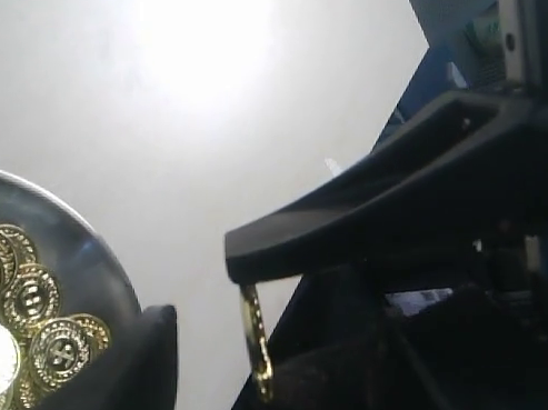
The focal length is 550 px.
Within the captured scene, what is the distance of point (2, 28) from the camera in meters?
0.286

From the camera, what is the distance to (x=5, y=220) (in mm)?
258

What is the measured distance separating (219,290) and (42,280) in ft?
0.407

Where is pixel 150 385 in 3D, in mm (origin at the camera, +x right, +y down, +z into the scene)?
(-22, 32, 97)

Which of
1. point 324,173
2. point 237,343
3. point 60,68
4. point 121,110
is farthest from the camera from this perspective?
point 324,173

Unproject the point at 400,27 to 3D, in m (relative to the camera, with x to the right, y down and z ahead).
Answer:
(0.163, -0.230, 0.707)

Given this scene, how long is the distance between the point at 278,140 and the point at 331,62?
14.3 cm

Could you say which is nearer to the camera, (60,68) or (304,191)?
(60,68)

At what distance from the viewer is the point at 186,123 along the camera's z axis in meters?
0.373

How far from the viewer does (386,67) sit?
2.128 feet

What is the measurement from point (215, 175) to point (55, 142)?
0.387ft

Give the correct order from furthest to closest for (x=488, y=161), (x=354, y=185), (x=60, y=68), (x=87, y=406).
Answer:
(x=60, y=68) → (x=354, y=185) → (x=488, y=161) → (x=87, y=406)

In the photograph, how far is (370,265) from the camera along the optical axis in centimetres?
46.6

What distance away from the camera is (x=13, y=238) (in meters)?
0.260

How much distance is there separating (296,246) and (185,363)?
23.0cm

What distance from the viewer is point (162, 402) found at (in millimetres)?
106

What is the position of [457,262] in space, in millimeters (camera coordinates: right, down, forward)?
(142, 45, 426)

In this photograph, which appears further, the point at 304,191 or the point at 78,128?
the point at 304,191

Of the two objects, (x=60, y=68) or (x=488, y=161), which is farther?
(x=60, y=68)

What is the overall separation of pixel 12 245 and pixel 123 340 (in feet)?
0.618

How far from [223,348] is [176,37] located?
0.215 meters

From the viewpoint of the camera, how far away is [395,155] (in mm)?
154

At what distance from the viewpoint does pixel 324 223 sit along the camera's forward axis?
0.128m
